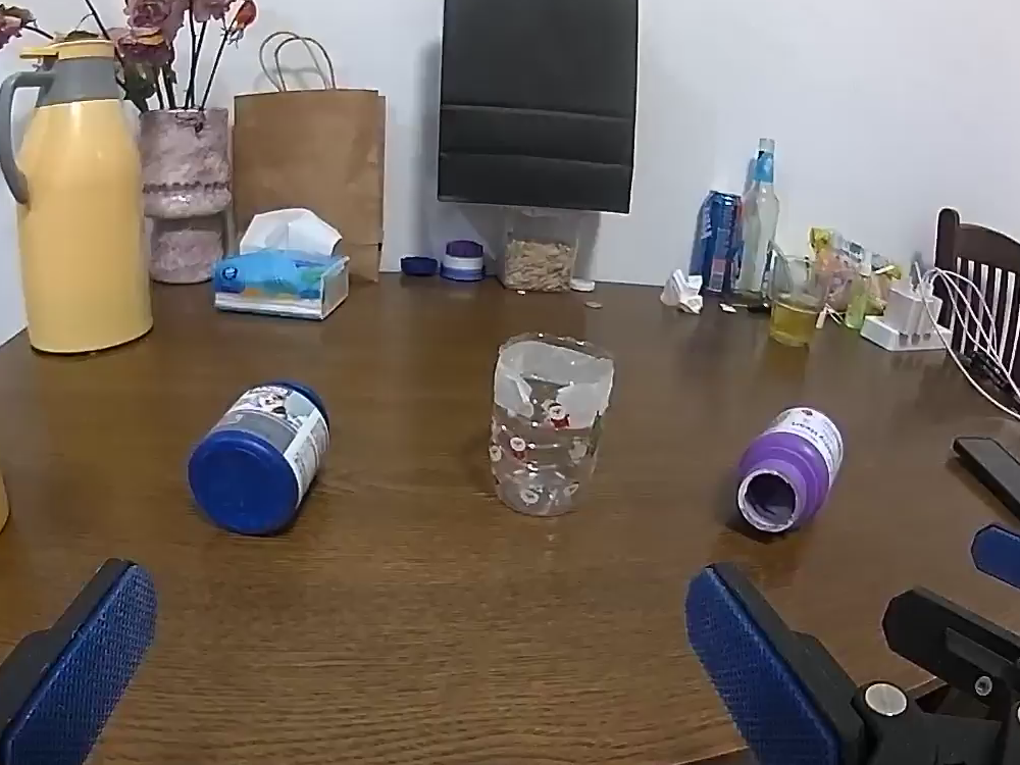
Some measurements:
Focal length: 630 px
Prompt: Project the centers of the blue-lidded jar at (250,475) and the purple bottle at (788,471) onto the image's horizontal axis. Which end of the resulting interval, left or right, comes from the blue-lidded jar?
(A) left
(B) right
Response: (A) left

Prompt: Would a block dropped immediately to the image-left of the purple bottle at (788,471) crowd the space between the purple bottle at (788,471) and the blue-lidded jar?
(A) yes
(B) no
Response: (A) yes

